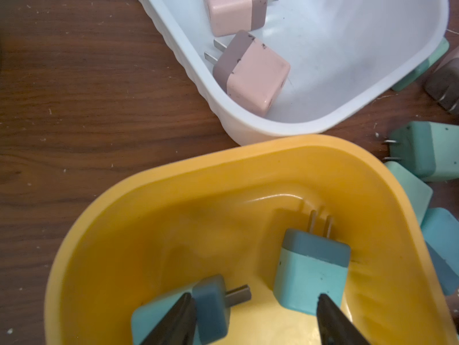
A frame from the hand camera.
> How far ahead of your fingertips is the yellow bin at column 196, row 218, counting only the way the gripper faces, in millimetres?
53 millimetres along the approach axis.
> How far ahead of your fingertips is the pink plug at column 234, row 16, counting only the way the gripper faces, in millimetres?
131 millimetres along the approach axis.
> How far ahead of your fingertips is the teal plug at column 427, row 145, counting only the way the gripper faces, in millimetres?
83 millimetres along the approach axis.
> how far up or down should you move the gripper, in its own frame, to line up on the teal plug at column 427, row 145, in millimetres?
Shift 49 millimetres up.
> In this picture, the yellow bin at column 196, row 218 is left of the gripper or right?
Left for the yellow bin at column 196, row 218.
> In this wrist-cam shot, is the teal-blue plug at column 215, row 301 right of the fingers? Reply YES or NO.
NO
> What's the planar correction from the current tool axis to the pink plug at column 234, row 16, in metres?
Move the gripper 0.015 metres left and 0.132 metres up.
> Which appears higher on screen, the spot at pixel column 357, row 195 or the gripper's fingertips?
In the image, the spot at pixel column 357, row 195 appears higher than the gripper's fingertips.
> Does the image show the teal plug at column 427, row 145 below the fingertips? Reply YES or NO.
NO.
